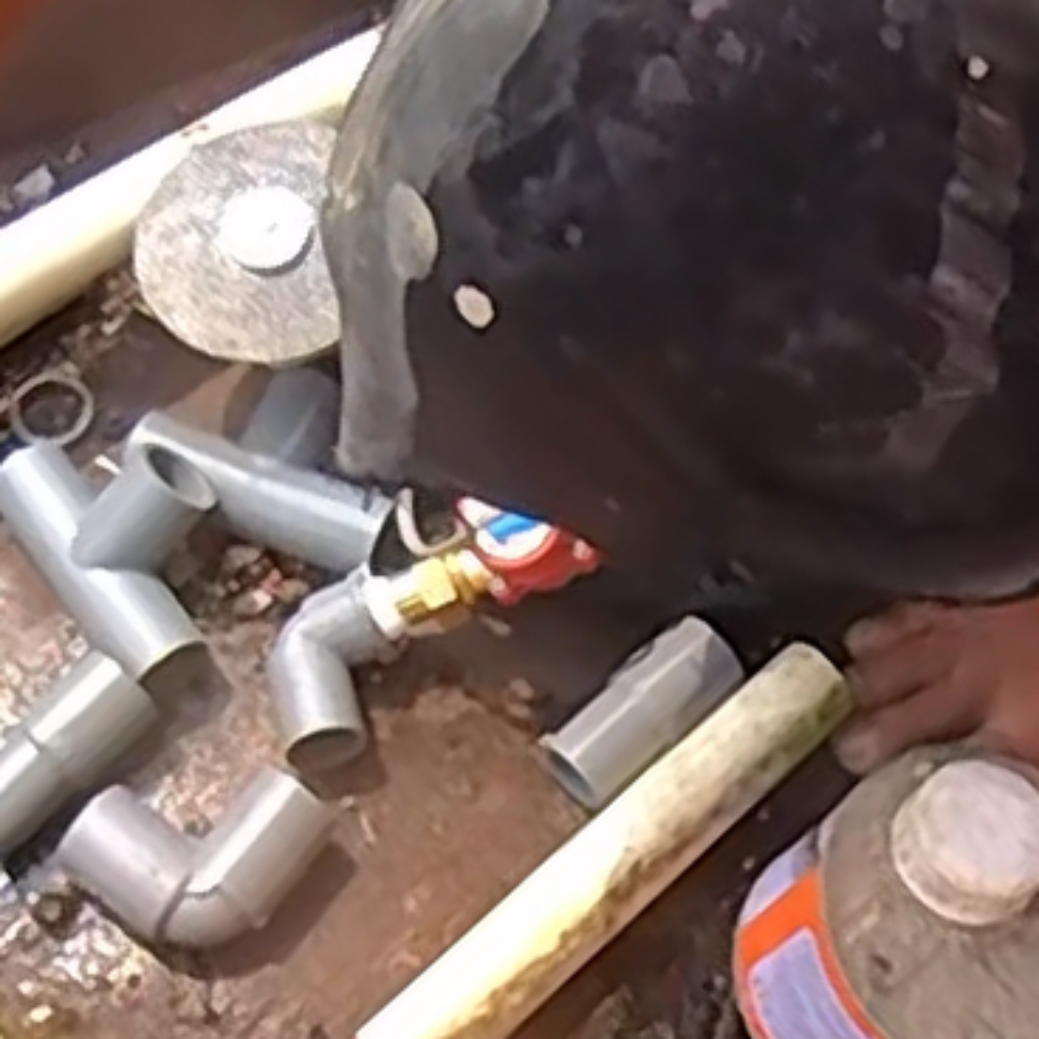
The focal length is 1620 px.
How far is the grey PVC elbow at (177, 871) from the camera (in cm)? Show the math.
Endpoints: (55, 849), (323, 849)
True size ≈ 8.9 cm
Size in pixels = 323 − 55 = 268 px
Distance from the camera = focal length × true size ÷ size in pixels = 1620 × 8.9 ÷ 268 = 53.8 cm
